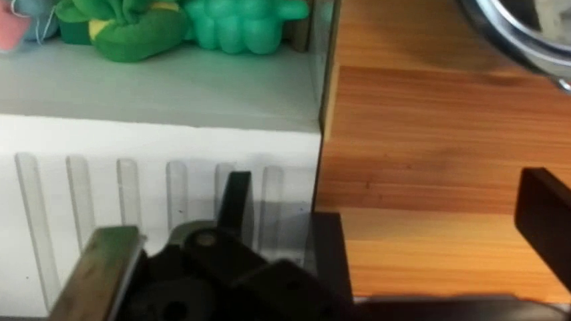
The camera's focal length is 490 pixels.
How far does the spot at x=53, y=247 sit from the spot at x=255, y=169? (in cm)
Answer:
9.3
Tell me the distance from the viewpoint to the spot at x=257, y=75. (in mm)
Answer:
224
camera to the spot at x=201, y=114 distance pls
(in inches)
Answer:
7.4
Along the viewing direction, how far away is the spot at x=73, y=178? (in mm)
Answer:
191
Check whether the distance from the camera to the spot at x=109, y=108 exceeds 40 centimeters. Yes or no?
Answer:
No
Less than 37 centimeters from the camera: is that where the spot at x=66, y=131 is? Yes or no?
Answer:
Yes
